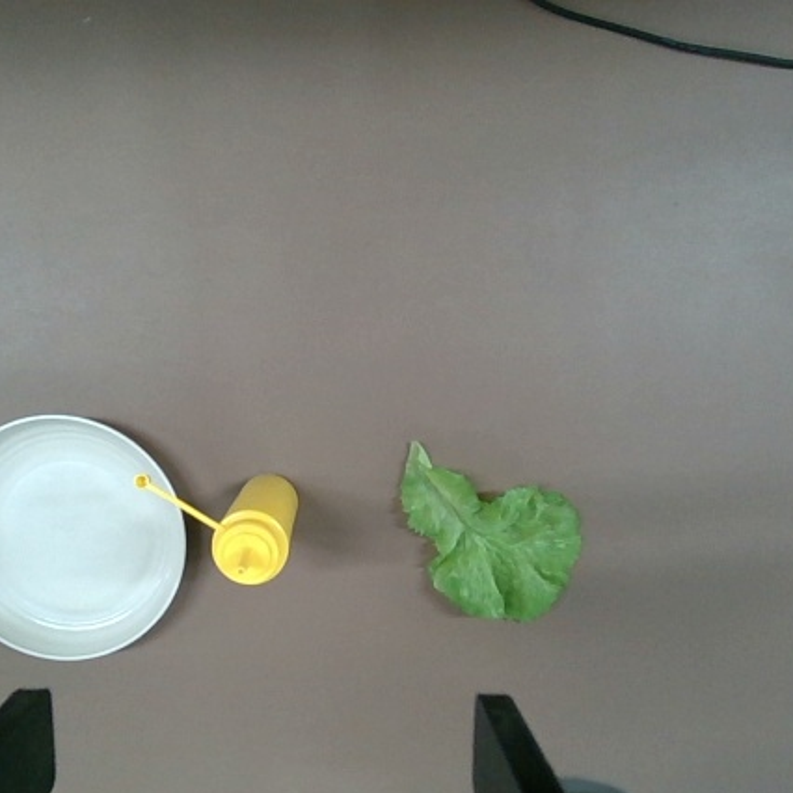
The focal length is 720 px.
Right now, the lettuce leaf is 437 millimeters from the gripper tips.
To line up with the yellow bottle at [252, 538], the gripper must shift left.
For the fingertips to be even with the yellow bottle at [252, 538], the arm must advance 269 millimeters.
